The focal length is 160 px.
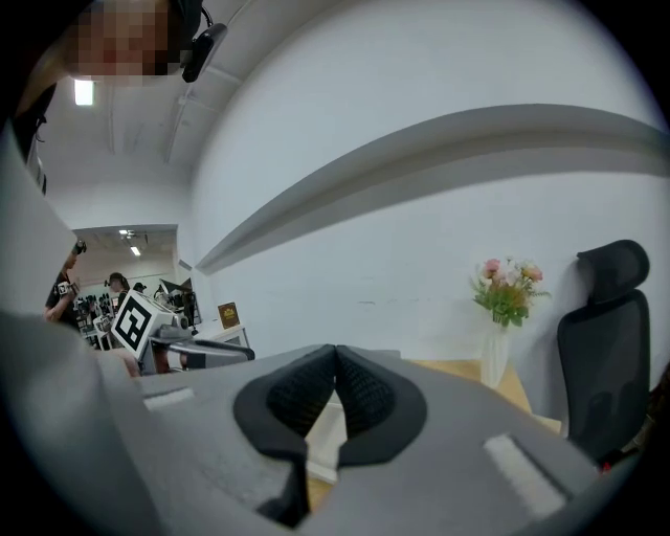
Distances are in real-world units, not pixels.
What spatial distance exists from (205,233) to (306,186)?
141.8cm

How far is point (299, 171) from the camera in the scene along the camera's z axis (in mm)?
555

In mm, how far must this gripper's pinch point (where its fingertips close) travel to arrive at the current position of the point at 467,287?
550

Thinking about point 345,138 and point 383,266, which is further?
point 383,266

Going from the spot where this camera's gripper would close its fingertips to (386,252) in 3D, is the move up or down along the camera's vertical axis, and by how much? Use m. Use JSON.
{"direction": "up", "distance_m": 0.107}

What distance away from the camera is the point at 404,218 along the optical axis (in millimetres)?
530

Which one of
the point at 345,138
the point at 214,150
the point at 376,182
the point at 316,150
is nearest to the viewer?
the point at 345,138

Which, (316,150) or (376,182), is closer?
(316,150)

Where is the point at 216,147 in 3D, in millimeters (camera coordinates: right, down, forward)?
(-1269, -1281, 1199)

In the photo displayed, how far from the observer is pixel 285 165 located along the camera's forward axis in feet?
1.966

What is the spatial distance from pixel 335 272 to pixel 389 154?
0.522 m

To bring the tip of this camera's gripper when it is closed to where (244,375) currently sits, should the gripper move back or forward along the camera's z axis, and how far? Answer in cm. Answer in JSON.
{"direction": "back", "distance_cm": 5.0}

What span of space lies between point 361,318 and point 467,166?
708mm

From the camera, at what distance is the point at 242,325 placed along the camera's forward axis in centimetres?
137.8

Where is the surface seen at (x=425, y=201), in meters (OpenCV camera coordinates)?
(0.314, -0.228, 0.483)

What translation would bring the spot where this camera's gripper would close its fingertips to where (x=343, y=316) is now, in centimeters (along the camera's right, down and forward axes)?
(4.7, 17.6, 60.2)

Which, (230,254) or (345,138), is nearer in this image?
(345,138)

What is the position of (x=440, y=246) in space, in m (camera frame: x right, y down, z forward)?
(0.353, -0.069, 0.473)

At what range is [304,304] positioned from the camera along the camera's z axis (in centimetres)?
84.6

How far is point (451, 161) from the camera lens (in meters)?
0.412

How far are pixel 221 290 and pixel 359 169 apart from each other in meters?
1.923

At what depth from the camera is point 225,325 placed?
4.272 feet

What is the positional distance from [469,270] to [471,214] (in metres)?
0.185

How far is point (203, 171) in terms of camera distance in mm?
1458

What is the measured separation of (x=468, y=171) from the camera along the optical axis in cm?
38.7

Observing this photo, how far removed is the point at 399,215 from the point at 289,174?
469mm

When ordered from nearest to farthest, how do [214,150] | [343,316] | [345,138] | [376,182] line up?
[345,138] → [376,182] → [343,316] → [214,150]
